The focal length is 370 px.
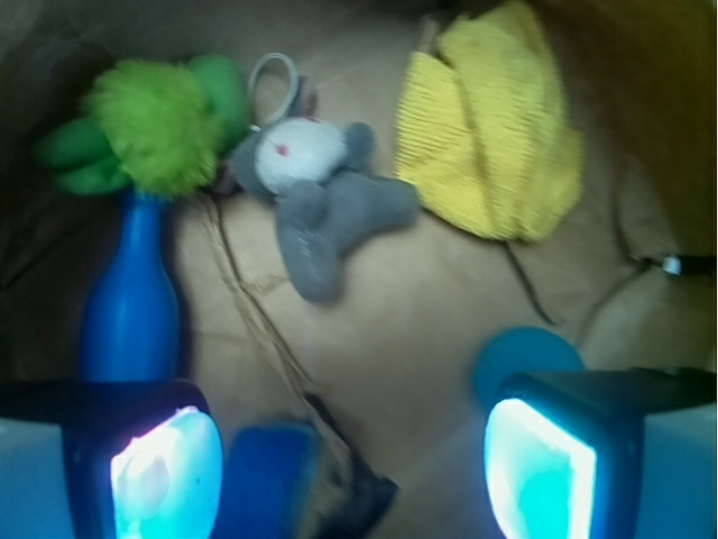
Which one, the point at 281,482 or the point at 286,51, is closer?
the point at 281,482

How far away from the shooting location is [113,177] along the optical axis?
0.113 m

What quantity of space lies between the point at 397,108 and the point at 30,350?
18.6cm

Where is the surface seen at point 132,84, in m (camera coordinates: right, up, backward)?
(-0.063, 0.057, -0.106)

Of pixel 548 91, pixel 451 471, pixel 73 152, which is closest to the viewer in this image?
pixel 73 152

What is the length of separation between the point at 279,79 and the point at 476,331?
0.138m

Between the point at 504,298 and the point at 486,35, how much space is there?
104 mm

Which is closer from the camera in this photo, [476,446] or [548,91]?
[548,91]

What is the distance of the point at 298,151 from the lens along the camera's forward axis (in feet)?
0.385

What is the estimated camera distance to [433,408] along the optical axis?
15.5 centimetres

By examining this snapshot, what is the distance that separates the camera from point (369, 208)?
0.134 metres

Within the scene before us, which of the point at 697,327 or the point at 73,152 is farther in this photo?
the point at 697,327

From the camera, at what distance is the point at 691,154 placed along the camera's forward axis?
0.392ft

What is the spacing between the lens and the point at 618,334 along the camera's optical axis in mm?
150

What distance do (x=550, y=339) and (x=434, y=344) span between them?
0.044 meters

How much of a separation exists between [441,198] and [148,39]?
0.401 ft

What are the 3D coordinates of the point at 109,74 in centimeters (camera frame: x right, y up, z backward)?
(-7.0, 6.0, -10.5)

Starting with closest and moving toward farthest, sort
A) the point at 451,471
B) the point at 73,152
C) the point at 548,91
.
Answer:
the point at 73,152 < the point at 548,91 < the point at 451,471

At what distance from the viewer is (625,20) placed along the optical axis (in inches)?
4.59

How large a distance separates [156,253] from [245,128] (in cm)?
5.7

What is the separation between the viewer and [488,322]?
0.522 feet

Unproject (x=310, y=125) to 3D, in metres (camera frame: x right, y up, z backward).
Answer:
(-0.010, 0.049, -0.121)

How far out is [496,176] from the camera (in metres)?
0.130
